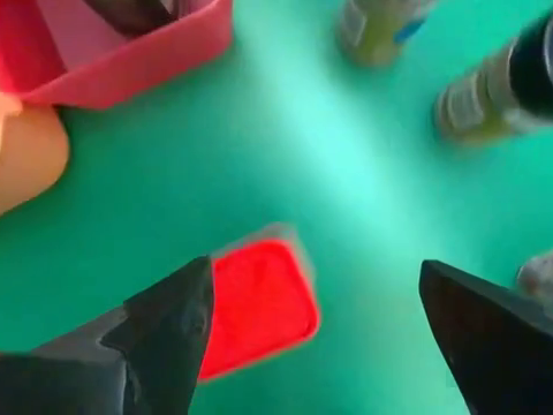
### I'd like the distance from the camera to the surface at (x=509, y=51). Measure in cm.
I'd say 15.3 centimetres.

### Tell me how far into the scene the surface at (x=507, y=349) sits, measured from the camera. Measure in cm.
Close to 7.1 centimetres.

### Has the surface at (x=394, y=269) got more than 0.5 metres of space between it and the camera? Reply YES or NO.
NO

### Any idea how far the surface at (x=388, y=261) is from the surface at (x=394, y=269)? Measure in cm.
roughly 0.6 centimetres

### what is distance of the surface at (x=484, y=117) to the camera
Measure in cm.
It's roughly 18.1 centimetres from the lens.

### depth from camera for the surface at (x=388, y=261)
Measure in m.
About 0.241 metres from the camera.

